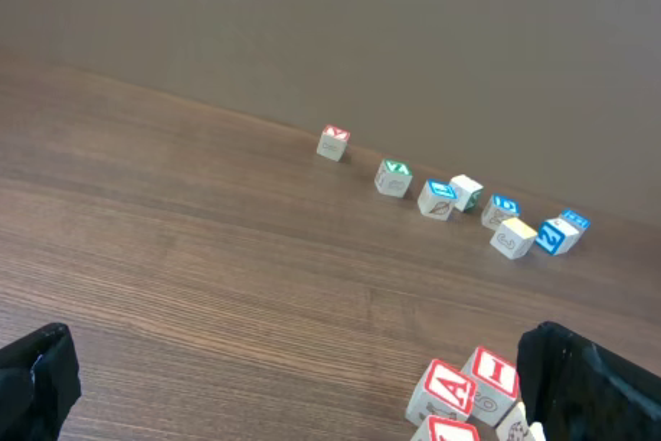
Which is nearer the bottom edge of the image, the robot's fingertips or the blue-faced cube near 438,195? The robot's fingertips are nearer the bottom of the image than the blue-faced cube near 438,195.
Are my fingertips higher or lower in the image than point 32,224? The fingertips are lower in the image.
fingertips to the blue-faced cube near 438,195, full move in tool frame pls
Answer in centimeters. It's 14.3 cm to the right, 16.2 cm down and 37.9 cm forward in the gripper's frame.
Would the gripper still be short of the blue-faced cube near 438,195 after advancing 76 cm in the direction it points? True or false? False.
